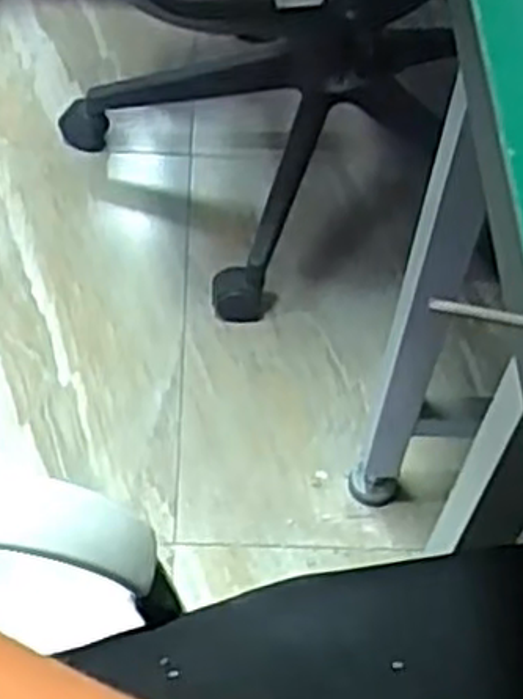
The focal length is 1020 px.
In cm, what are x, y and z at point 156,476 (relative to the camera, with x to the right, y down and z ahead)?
(-11.8, 14.2, 112.6)

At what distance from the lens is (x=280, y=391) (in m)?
1.22

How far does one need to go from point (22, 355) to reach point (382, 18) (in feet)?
1.80

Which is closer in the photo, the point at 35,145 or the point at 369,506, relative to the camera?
the point at 369,506

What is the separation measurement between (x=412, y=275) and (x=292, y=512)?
350 mm

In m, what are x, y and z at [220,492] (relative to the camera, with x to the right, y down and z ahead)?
(-0.046, 0.159, 1.122)

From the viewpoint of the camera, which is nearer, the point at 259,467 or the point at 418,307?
the point at 418,307

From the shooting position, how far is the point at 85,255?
54.14 inches

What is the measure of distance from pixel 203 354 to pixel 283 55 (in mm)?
385

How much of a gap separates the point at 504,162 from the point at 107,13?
145.0 cm

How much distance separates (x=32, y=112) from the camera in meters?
1.46

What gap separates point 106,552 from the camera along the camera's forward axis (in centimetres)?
41.3

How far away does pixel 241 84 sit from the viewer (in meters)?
1.38

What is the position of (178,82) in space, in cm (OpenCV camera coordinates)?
(-11.1, -35.1, 139.1)

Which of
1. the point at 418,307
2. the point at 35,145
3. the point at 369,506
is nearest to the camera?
the point at 418,307

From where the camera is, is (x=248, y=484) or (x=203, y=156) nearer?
(x=248, y=484)

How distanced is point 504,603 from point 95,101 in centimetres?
110.0

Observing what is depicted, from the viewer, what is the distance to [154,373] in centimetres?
124.2

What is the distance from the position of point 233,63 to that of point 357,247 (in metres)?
0.28

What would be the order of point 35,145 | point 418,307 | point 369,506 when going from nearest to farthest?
point 418,307 → point 369,506 → point 35,145

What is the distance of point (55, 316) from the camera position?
1.25 m

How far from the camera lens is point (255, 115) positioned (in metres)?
1.54

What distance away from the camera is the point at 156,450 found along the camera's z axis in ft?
3.78
